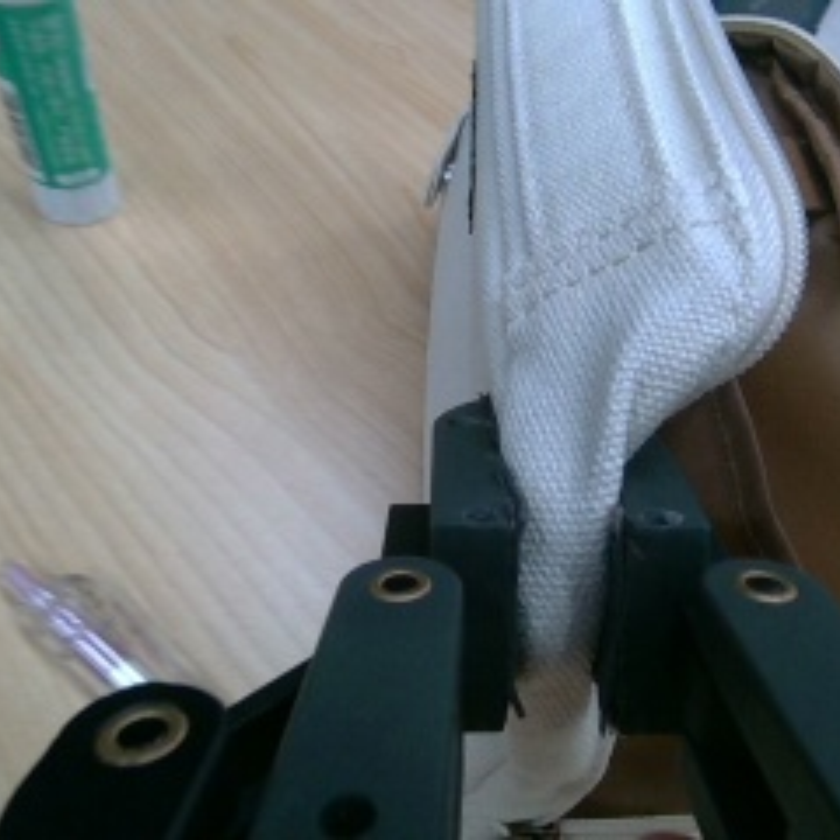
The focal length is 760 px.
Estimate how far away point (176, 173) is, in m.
0.27
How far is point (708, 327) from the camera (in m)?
0.09
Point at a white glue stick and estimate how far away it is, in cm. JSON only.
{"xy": [57, 78], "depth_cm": 20.6}
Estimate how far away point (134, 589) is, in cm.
17.9
